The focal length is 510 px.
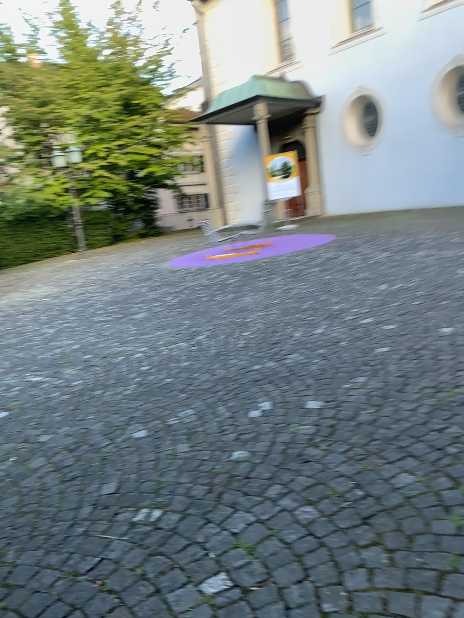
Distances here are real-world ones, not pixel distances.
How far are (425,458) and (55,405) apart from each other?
8.78 ft

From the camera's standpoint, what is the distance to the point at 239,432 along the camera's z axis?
9.45 feet

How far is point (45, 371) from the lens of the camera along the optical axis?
15.5 ft

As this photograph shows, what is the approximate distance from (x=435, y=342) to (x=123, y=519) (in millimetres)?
2504

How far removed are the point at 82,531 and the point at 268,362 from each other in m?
2.01

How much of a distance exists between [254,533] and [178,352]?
266cm

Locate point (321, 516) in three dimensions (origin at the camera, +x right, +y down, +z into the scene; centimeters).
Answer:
(35, 83, 200)

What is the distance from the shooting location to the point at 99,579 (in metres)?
1.90

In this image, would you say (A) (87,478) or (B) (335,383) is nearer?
(A) (87,478)

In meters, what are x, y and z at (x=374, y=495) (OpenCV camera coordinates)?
(0.58, 0.78, 2.07)

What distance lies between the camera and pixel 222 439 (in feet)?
9.28

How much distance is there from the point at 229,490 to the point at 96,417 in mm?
1447

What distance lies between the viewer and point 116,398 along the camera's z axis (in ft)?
12.3

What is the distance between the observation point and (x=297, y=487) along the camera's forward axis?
223 cm

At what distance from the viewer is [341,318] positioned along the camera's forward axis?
4.74 m

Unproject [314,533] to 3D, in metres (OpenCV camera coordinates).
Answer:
(0.31, 0.86, 1.90)

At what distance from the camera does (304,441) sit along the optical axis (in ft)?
8.63

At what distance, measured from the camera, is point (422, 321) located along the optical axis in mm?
4238

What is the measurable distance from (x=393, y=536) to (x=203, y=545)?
27.9 inches
